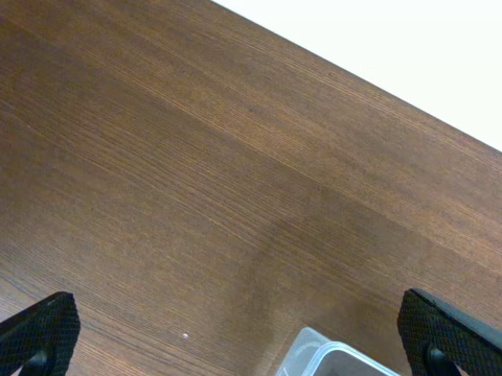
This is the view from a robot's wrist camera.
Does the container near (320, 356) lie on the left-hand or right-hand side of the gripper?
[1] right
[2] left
[1] right
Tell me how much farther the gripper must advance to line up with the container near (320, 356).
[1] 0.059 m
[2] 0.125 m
[2] 0.125 m
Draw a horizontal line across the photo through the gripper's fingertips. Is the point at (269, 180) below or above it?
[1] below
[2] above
[2] above
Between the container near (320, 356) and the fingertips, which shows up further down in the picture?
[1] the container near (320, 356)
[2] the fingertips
[1] the container near (320, 356)
